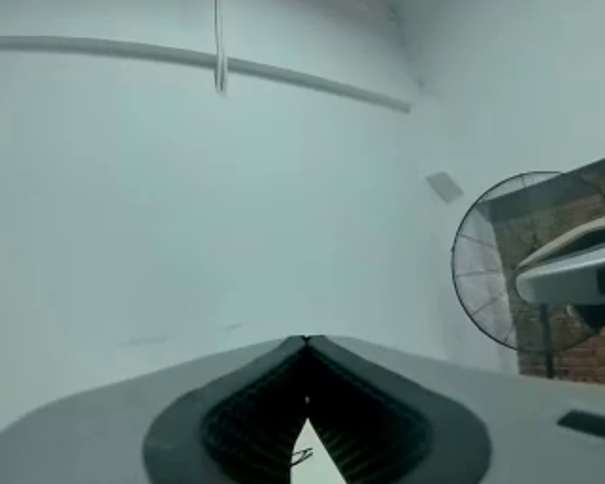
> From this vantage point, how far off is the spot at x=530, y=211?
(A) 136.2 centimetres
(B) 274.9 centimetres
(A) 136.2 centimetres
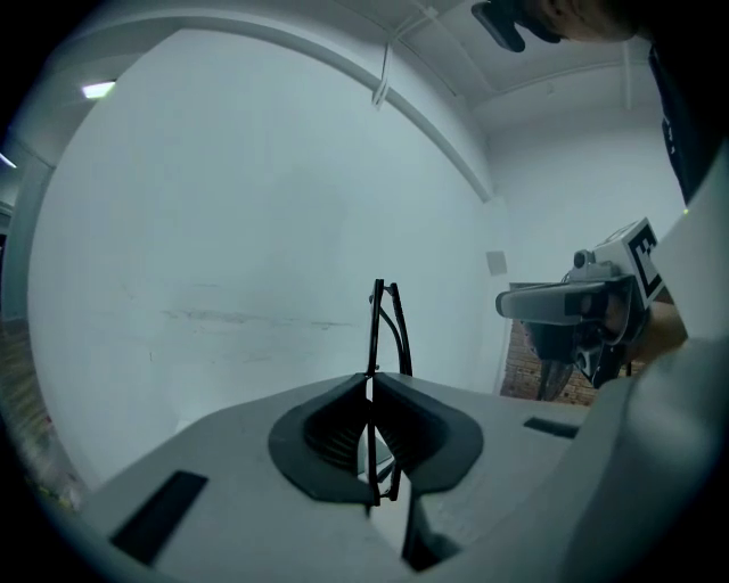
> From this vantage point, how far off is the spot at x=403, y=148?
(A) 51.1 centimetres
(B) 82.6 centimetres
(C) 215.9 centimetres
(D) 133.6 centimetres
(A) 51.1 centimetres
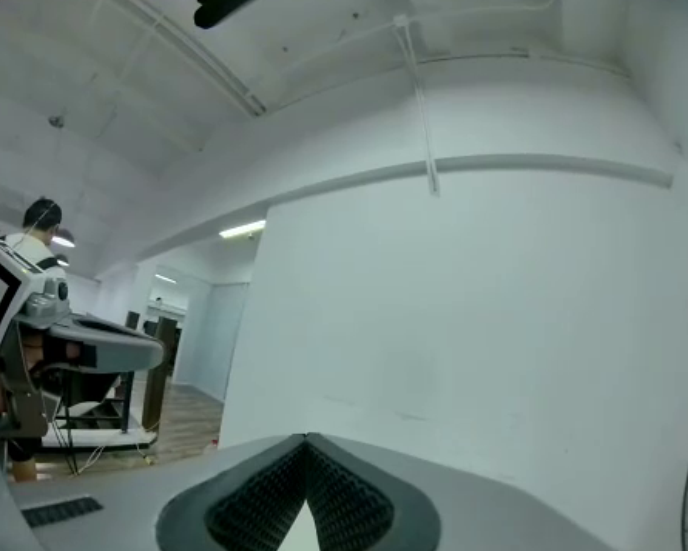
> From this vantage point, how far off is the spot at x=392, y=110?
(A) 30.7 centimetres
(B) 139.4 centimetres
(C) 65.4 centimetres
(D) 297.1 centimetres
(B) 139.4 centimetres
